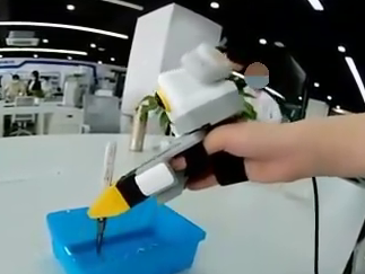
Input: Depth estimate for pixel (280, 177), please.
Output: about 0.21 meters
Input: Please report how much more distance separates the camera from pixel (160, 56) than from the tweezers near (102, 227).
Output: about 2.74 meters
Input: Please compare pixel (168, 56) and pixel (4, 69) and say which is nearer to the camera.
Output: pixel (168, 56)
